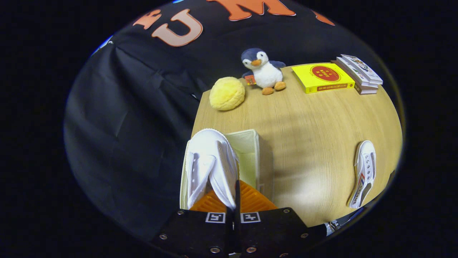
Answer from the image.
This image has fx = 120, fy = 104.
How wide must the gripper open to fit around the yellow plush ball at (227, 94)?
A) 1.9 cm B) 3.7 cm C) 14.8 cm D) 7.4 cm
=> C) 14.8 cm
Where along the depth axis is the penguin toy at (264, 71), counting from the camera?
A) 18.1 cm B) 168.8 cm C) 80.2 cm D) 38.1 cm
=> D) 38.1 cm
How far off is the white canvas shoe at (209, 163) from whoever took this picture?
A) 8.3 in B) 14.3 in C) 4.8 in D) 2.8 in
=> C) 4.8 in
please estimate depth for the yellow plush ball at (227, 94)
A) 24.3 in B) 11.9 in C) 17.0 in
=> C) 17.0 in
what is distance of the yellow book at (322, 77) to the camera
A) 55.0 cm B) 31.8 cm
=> B) 31.8 cm
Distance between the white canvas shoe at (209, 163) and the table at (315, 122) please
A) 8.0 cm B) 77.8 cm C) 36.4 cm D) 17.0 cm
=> C) 36.4 cm
